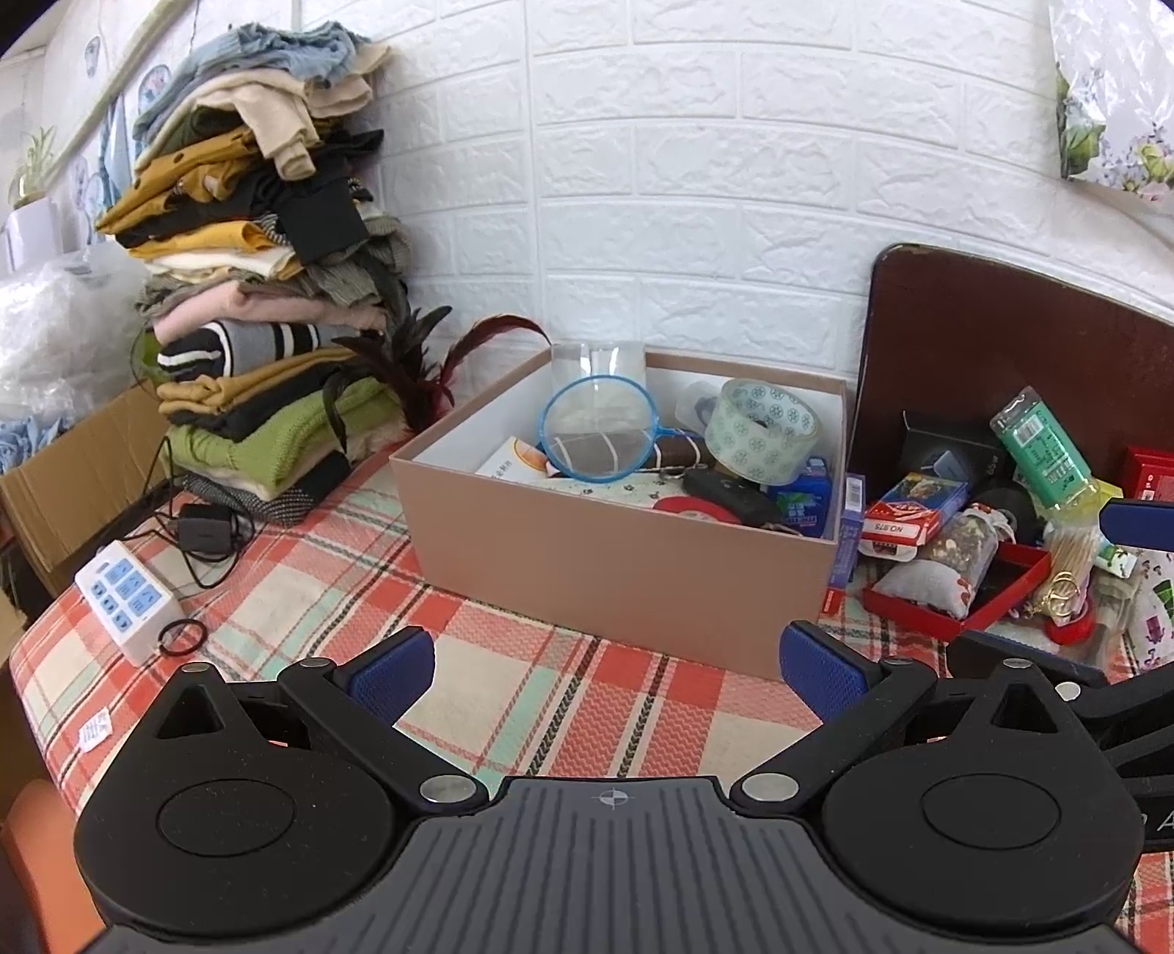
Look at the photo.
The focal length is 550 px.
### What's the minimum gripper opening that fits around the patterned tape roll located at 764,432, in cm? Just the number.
8.4

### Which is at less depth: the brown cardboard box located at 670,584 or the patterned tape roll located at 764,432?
brown cardboard box

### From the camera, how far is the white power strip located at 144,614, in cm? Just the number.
35.4

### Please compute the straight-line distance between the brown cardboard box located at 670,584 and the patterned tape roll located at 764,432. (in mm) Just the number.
148

